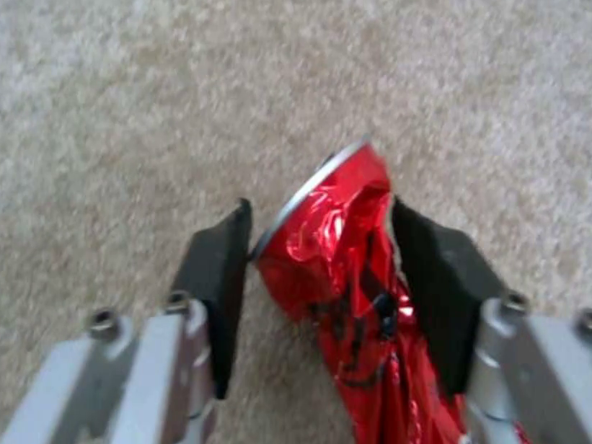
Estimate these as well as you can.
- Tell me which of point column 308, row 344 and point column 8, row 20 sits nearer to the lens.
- Point column 308, row 344.
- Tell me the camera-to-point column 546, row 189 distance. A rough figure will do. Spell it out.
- Eighteen centimetres.
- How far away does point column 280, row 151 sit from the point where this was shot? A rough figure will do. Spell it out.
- Seventeen centimetres.
